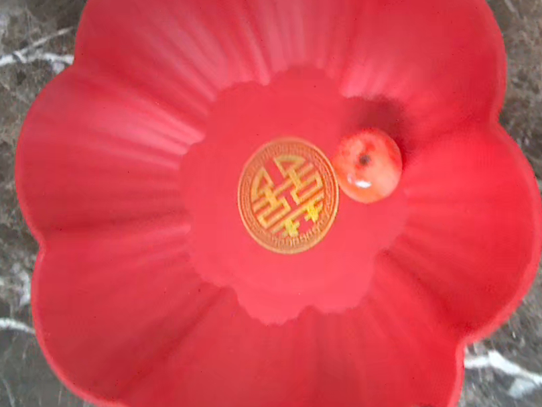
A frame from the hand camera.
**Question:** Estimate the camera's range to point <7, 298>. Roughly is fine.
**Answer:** around 0.33 meters

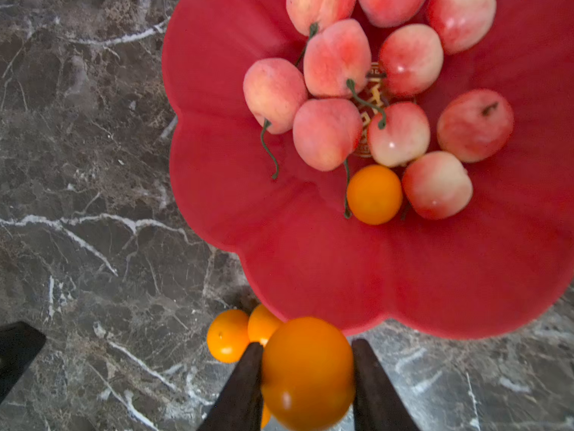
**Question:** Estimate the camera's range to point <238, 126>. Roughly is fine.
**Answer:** around 0.18 meters

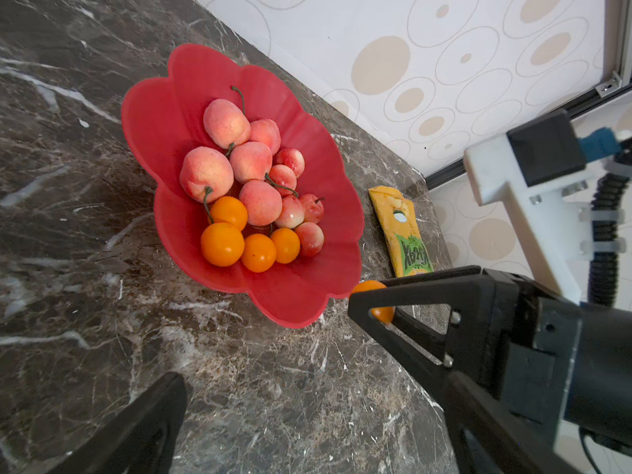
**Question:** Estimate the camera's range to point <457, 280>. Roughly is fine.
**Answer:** around 0.14 meters

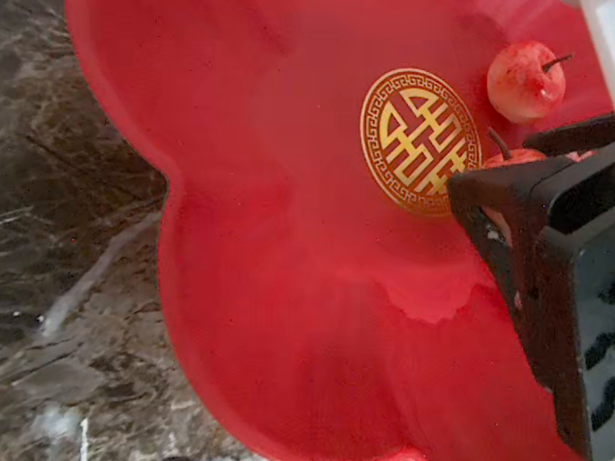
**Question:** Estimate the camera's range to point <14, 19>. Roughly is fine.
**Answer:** around 0.20 meters

